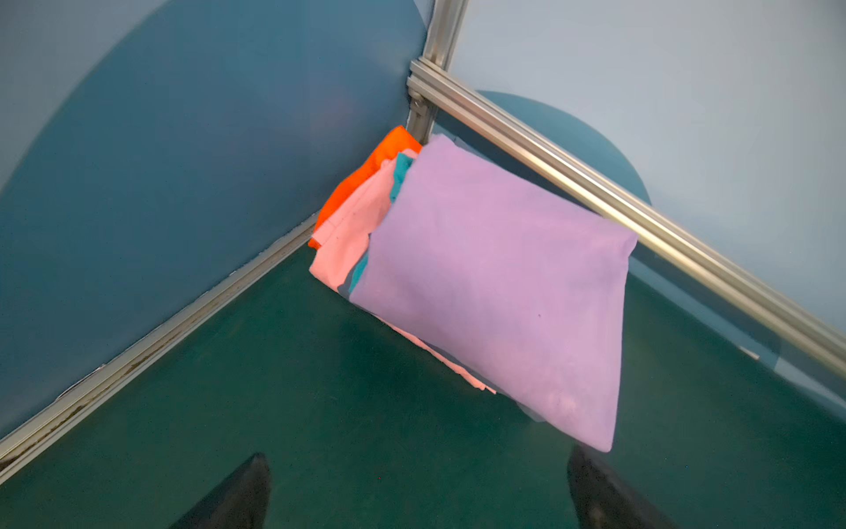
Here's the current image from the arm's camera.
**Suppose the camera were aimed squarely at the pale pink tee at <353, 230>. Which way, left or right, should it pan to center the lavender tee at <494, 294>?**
right

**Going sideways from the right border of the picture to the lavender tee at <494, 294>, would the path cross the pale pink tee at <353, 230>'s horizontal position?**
no

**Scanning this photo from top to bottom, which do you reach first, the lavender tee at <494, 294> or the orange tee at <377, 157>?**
the orange tee

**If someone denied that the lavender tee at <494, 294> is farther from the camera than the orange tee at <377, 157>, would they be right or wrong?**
right

